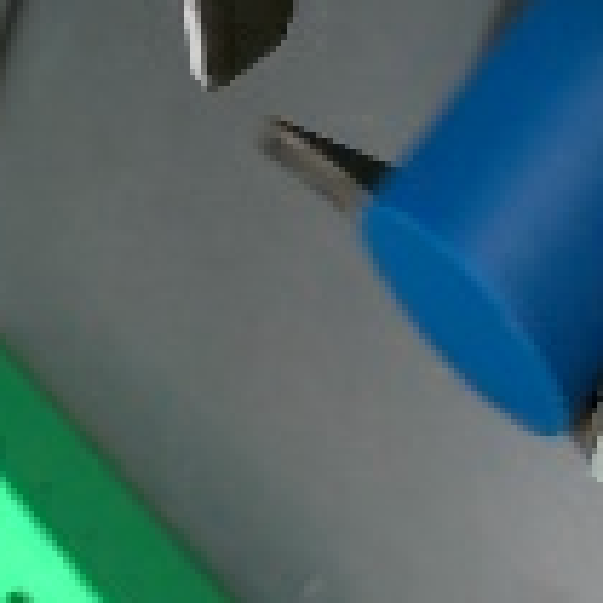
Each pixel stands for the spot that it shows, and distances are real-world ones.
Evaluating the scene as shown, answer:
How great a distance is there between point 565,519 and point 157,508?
0.520 feet

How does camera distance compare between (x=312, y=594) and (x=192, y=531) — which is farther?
(x=192, y=531)

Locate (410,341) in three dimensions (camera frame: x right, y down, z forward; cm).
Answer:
(3.3, 0.9, 27.2)

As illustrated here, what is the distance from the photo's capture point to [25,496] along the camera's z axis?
311 millimetres

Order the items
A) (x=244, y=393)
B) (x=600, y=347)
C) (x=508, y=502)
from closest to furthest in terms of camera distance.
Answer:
(x=600, y=347), (x=508, y=502), (x=244, y=393)

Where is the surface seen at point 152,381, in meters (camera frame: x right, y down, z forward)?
(-0.055, 0.023, 0.340)

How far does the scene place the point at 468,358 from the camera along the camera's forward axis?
17.9cm

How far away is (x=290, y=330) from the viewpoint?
0.301 metres

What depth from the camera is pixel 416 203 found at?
16.7 cm

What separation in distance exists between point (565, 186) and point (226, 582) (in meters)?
0.191

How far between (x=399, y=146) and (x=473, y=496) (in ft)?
0.274

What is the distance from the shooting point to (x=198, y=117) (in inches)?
13.06

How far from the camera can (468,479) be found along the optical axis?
257 millimetres

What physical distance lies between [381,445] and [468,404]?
3.1 centimetres

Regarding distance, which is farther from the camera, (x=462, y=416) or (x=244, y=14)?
(x=462, y=416)

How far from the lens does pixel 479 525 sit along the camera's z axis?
25.4 centimetres

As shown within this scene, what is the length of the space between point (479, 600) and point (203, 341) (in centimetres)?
12.4

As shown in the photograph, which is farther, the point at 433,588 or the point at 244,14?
the point at 433,588

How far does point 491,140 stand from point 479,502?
110mm

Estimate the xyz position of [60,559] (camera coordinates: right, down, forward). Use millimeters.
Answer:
(-77, 63, 291)

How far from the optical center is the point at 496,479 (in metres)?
0.252

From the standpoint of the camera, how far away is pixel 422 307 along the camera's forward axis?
0.602ft

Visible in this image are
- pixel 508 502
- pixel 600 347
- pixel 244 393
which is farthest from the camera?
pixel 244 393
